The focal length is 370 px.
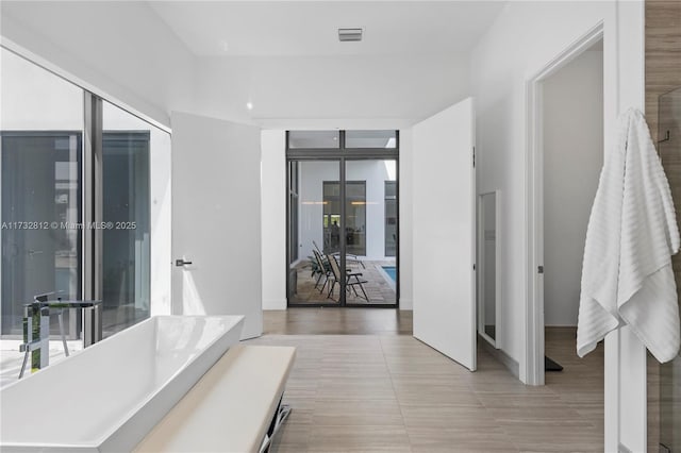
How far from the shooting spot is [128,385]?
2.04 metres

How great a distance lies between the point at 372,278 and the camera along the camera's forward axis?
5.47 metres

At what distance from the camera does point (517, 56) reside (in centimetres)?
297

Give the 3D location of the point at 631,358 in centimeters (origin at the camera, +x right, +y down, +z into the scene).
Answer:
(136, 62, 175)

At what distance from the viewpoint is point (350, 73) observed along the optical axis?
409 centimetres

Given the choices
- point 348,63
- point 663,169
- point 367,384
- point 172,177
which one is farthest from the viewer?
point 348,63

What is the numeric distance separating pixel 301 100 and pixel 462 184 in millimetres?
2004

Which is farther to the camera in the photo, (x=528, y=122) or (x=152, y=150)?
(x=152, y=150)

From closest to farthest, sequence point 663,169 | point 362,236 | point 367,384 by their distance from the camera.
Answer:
point 663,169, point 367,384, point 362,236

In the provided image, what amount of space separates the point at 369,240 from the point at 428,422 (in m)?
3.27

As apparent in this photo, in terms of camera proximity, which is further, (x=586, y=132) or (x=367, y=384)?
(x=586, y=132)

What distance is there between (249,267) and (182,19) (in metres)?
2.38

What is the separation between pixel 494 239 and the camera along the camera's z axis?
3490 millimetres

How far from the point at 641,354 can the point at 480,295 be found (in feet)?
6.51

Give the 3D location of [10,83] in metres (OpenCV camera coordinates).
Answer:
(-1.88, -0.81, 2.13)

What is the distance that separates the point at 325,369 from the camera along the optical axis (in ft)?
10.1

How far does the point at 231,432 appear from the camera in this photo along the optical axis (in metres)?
1.34

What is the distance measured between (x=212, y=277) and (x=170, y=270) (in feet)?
1.21

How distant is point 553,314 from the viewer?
427 centimetres

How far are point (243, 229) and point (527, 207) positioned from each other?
103 inches

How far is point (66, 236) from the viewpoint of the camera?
2.55 m

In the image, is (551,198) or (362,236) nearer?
(551,198)

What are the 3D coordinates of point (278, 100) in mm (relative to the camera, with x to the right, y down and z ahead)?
(-684, -1385, 4117)
